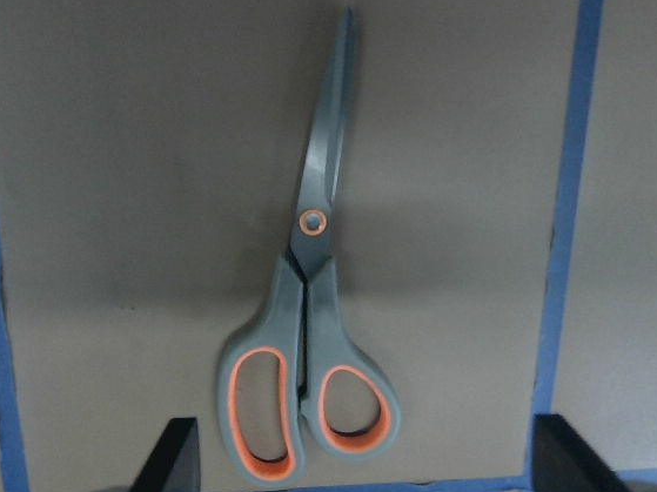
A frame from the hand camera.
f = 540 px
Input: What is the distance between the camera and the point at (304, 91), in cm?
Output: 20.8 centimetres
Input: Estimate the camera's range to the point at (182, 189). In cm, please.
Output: 21.3 centimetres
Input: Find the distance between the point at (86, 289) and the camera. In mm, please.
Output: 219 millimetres
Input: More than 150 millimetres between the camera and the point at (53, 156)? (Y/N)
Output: Y
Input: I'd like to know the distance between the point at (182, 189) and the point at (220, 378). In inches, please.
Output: 3.2 inches
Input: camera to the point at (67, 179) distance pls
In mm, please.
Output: 207 millimetres
